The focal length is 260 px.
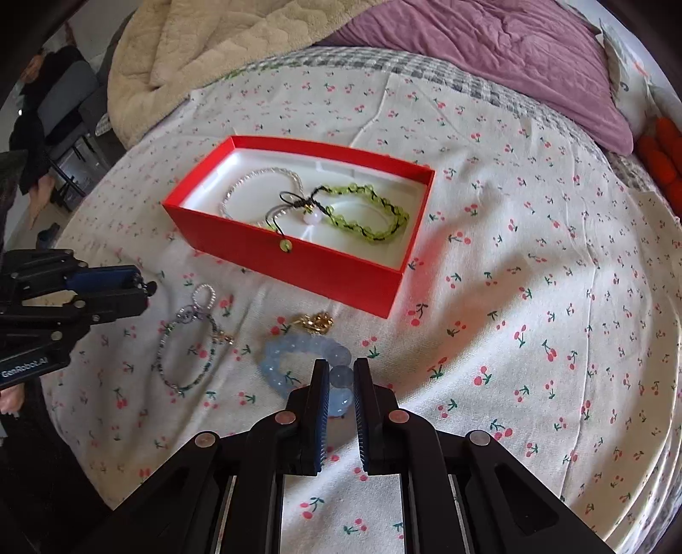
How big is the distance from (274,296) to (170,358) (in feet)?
0.312

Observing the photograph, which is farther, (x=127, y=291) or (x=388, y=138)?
(x=388, y=138)

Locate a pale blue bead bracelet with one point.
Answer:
(294, 358)

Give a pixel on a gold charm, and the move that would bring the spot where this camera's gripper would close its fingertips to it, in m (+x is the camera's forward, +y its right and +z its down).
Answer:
[317,321], offset (0.045, -0.017, -0.022)

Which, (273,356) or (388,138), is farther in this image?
(388,138)

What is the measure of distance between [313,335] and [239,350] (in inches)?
2.05

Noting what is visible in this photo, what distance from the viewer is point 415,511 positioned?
4.3cm

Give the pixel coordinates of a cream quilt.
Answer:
(204,56)

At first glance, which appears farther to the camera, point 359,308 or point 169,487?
point 359,308

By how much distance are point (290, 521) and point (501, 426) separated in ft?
0.477

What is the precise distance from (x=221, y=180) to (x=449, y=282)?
198mm

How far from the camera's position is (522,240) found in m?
0.194

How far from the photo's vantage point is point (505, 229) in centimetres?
19.5

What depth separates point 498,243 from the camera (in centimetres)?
18.9

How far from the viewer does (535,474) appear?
4.39 inches

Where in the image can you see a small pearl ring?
(204,295)

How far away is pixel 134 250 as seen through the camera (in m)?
0.200

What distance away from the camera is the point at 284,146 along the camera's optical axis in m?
0.182

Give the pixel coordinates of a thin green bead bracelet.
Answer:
[187,353]

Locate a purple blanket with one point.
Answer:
(489, 51)

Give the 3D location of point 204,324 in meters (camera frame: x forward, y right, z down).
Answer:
(0.175, -0.102, 0.018)

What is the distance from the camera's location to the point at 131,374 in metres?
0.154

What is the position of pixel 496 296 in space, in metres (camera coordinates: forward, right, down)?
(0.160, 0.107, -0.002)
